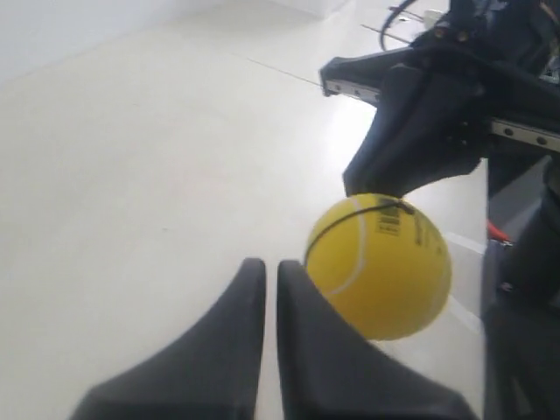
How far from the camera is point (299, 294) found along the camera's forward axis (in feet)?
0.30

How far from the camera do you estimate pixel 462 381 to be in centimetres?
40.6

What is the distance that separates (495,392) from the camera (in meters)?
0.40

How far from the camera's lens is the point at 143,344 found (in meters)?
0.38

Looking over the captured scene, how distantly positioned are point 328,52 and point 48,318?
83.3 cm

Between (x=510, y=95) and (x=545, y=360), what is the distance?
326 mm

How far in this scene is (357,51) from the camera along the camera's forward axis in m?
1.05

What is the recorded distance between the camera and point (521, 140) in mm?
225

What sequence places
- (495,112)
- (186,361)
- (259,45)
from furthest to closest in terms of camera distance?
(259,45) → (495,112) → (186,361)

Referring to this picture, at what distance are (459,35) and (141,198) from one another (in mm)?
395

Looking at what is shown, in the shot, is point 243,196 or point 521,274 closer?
point 521,274

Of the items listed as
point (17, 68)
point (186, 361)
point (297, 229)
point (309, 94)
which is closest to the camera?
point (186, 361)

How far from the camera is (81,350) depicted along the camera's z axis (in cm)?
36.2

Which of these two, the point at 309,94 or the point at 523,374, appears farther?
the point at 309,94

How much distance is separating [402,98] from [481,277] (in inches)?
14.72

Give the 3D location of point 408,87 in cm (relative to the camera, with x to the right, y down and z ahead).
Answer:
(7.0, -5.6, 23.2)

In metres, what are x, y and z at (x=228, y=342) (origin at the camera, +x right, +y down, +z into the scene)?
(-0.008, 0.025, 0.072)

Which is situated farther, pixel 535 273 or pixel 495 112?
pixel 535 273

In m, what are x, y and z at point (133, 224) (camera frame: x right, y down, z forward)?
(-0.161, 0.038, 0.480)

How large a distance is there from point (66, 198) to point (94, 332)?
0.605ft

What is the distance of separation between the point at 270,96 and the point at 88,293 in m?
0.49

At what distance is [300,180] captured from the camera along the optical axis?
0.60 meters

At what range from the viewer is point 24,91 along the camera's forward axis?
652 mm
